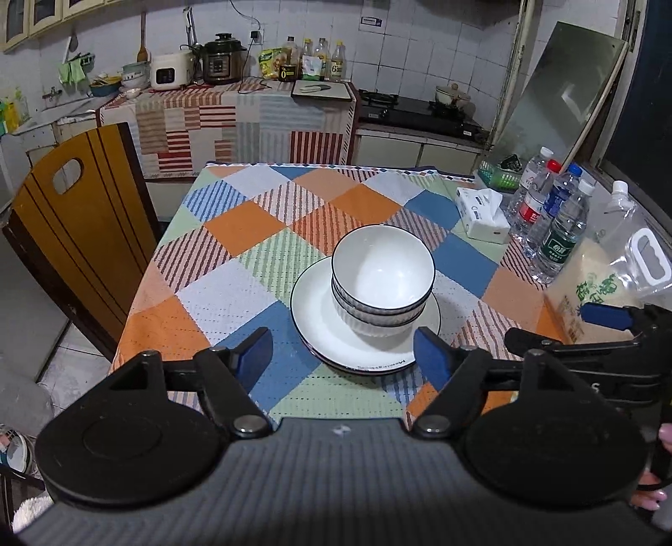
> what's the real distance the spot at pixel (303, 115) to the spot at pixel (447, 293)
Around 1.166 m.
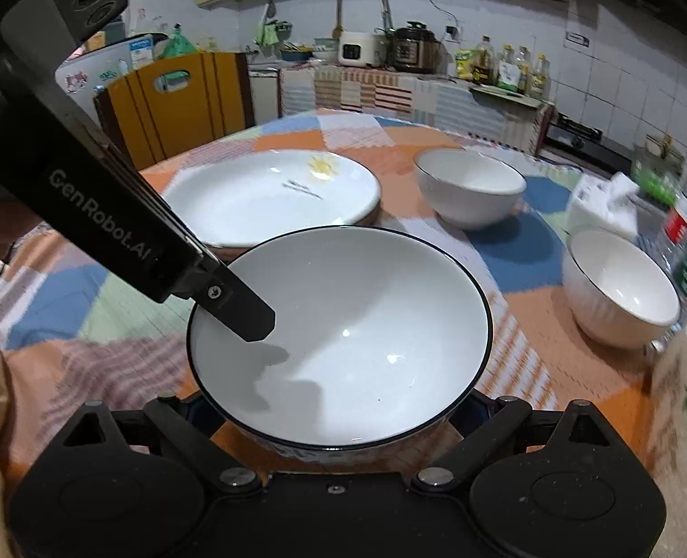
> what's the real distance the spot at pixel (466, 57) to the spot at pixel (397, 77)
Around 0.460 m.
